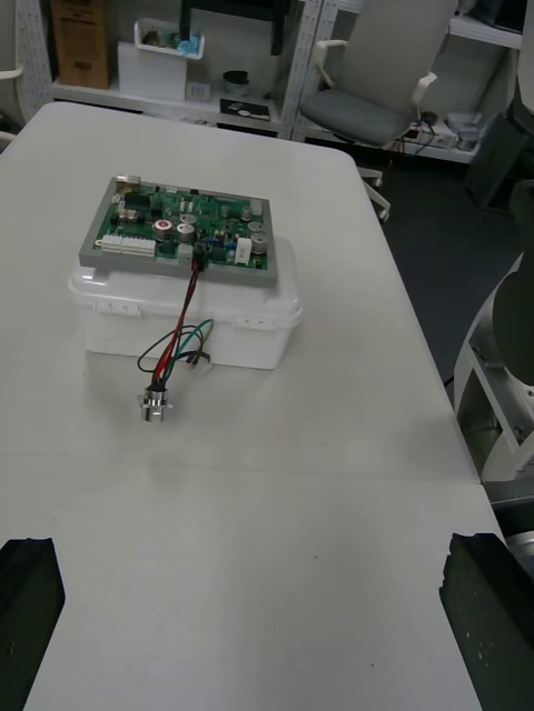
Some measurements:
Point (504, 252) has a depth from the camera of 237.7 centimeters.
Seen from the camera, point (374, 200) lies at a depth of 231.8 centimeters.
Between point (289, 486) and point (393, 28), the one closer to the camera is point (289, 486).
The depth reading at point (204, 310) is 45.9 centimeters.
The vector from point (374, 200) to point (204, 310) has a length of 211.7 centimeters.
